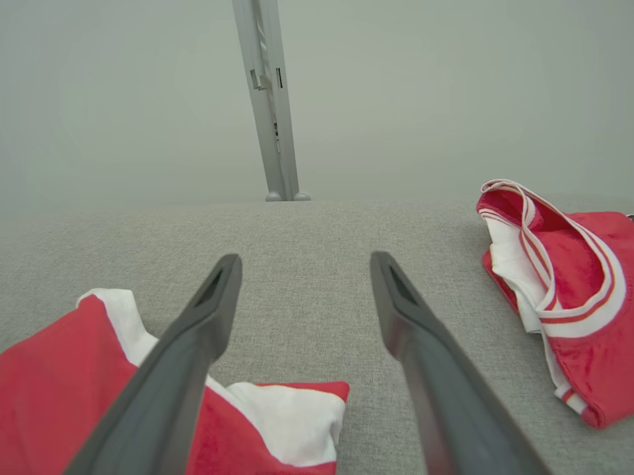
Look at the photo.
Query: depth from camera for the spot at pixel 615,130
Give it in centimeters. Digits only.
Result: 60.6
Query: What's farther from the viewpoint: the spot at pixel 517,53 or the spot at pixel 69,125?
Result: spot at pixel 69,125
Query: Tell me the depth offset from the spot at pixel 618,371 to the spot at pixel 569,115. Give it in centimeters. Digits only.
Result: 41.0
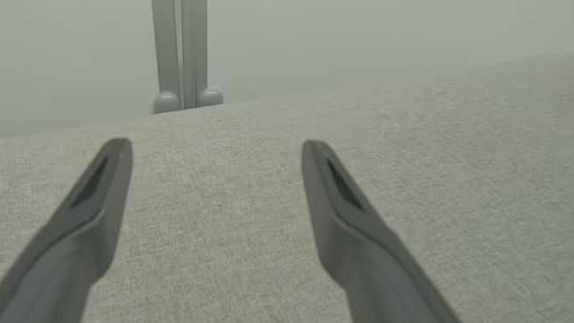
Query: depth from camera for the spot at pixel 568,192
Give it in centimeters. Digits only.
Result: 28.6
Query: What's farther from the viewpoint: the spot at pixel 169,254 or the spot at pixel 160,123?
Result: spot at pixel 160,123
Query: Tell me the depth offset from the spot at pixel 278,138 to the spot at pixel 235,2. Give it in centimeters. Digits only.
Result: 28.3
